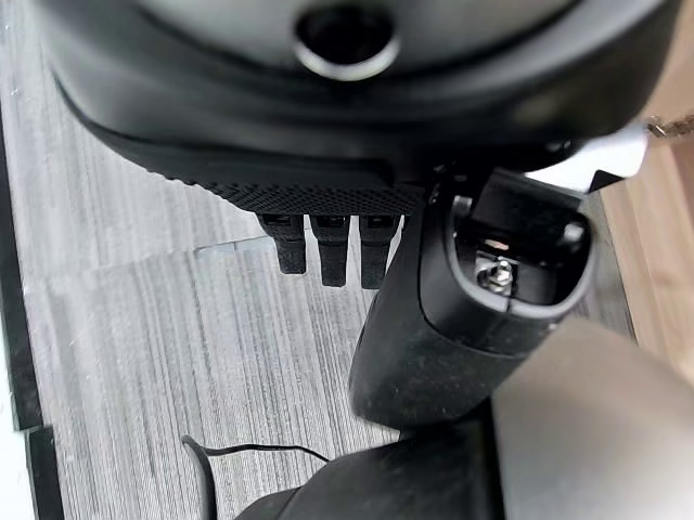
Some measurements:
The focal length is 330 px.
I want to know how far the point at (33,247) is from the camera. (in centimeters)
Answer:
67.2 centimeters.
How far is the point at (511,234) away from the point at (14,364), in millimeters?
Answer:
943 millimeters.
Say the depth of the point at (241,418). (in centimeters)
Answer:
64.0 centimeters.
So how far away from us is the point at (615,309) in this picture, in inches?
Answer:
26.6 inches.
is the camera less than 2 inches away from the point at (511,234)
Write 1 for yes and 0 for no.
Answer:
0
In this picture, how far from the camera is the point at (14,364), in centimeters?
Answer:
64.1 centimeters.
